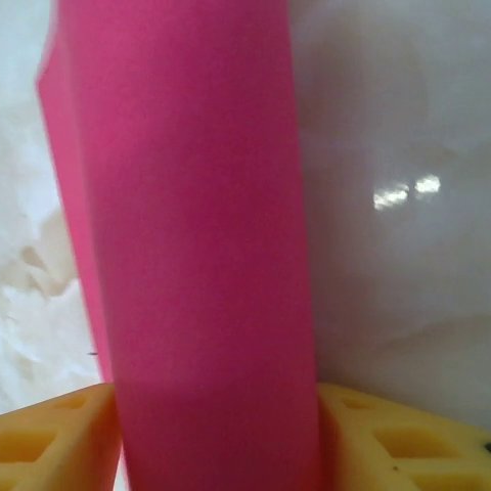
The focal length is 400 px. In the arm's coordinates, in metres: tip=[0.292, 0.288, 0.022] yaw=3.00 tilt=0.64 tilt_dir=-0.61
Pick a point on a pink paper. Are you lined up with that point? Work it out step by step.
Pink paper: pixel (182, 84)
Spot straight below the gripper: (215, 401)
Gap right in the picture ≈ 0.005 m, after correcting for the viewing angle (in raw pixels, the point is left of the landing spot)
Gap up in the picture ≈ 0.066 m
Picture right, in the arm's axes = (cos(yaw), sin(yaw)) = (cos(3.00), sin(3.00)) = (-0.990, 0.141)
Picture up, in the arm's axes = (-sin(yaw), cos(yaw)) = (-0.141, -0.990)
Move = gap right × picture right + gap up × picture up = 0.005 × (-0.990, 0.141) + 0.066 × (-0.141, -0.990) = (-0.014, -0.065) m
New position = tip + move = (0.292, 0.288) + (-0.014, -0.065) = (0.278, 0.223) m
Length of the move = √((-0.014)² + (-0.065)²) = 0.066 m
Lined up (within 0.02 m)? 0.066 ≥ 0.02, so no
